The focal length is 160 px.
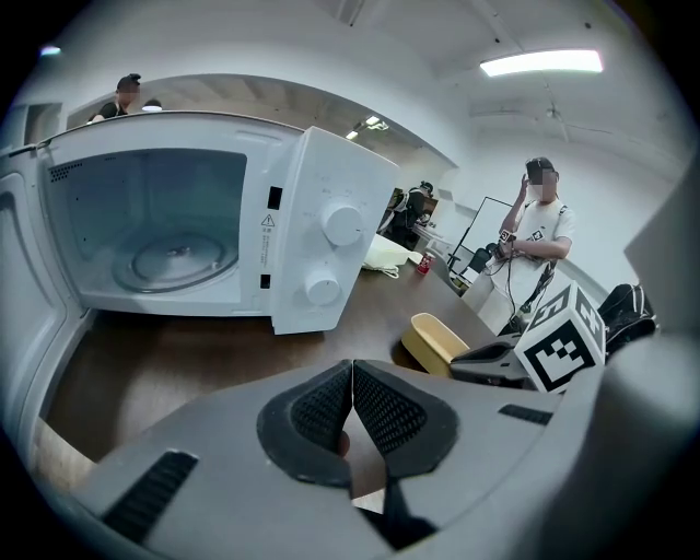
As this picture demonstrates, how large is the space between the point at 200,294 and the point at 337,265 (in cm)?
19.4

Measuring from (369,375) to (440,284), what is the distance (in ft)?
2.240

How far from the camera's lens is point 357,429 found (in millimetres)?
155

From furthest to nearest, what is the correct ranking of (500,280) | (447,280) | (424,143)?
(424,143) → (447,280) → (500,280)

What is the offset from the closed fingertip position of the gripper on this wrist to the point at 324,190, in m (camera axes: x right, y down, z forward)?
(-0.031, -0.130, 0.022)

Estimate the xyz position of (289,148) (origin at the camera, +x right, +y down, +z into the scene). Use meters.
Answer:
(-0.057, -0.121, 0.123)

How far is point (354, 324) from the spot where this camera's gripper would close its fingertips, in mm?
201

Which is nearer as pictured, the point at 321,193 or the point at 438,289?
the point at 321,193

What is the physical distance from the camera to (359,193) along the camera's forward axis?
144mm

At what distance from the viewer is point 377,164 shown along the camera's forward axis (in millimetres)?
133

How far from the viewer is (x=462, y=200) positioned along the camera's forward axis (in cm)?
251.1

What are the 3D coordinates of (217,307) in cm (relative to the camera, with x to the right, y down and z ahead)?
(-18.3, 3.9, 18.8)

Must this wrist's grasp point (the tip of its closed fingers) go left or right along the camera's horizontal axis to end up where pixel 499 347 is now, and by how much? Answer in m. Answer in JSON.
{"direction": "right", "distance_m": 0.204}

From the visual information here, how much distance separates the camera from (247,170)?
0.121 meters

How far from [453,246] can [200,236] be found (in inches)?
125.01

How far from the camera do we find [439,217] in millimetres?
2998

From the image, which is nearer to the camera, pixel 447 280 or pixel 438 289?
pixel 438 289

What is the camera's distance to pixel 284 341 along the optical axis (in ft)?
0.743

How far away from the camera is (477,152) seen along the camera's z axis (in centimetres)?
215.0

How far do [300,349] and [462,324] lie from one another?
0.480 meters

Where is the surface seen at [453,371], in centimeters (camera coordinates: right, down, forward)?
(14.7, 13.2, 19.7)

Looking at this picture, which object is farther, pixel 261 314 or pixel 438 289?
pixel 438 289

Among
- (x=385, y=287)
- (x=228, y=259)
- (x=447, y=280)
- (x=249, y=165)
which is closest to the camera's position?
(x=249, y=165)

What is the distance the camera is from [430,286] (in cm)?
61.0

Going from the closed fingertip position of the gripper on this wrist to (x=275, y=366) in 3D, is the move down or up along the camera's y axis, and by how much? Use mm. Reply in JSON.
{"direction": "down", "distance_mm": 61}

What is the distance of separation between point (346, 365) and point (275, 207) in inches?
6.25

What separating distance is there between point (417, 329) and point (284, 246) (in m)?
0.244
